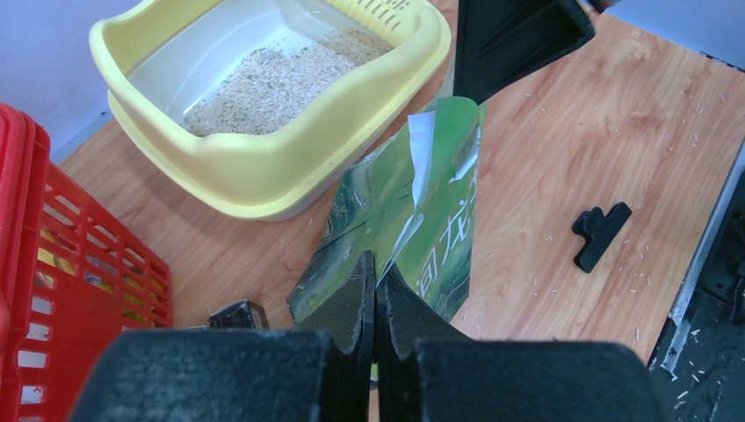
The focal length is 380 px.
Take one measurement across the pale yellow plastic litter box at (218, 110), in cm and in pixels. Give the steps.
Physical size ≈ 31.1 cm
Opposite edges: (112, 110), (401, 110)
Size in pixels = 401 - 112 = 289 px
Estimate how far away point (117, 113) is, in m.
0.402
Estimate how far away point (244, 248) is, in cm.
44.1
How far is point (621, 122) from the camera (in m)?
0.503
